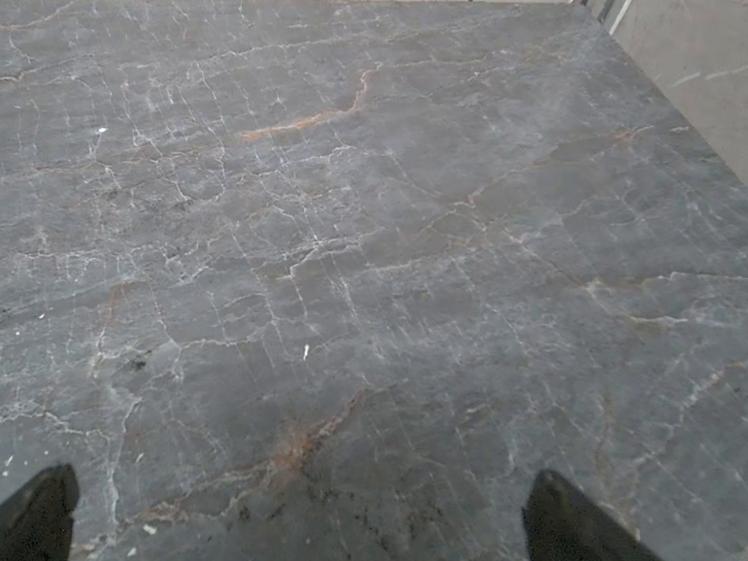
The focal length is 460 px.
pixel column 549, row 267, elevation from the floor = 0.0 centimetres.
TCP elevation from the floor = 7.1 centimetres.
